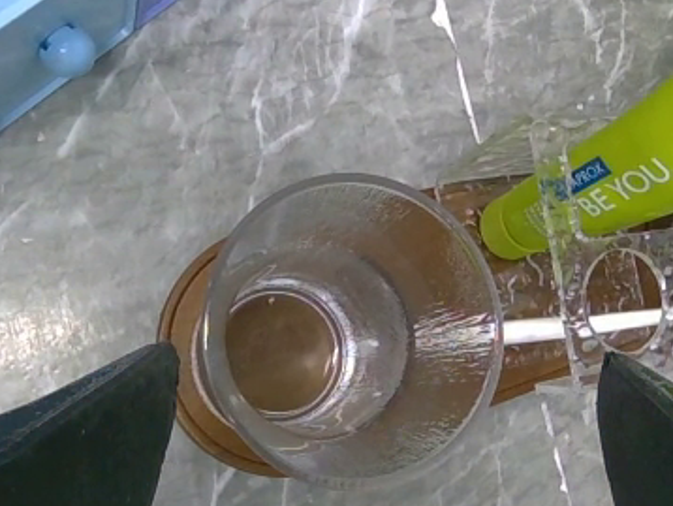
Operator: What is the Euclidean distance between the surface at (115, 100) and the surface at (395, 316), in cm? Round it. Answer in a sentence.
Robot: I get 16 centimetres.
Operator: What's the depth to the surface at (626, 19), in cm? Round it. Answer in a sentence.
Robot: It's about 42 centimetres away.
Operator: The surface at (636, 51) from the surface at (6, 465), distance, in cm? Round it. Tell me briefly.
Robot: roughly 41 centimetres
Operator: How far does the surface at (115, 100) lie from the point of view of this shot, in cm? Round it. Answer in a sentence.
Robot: It's 32 centimetres away.
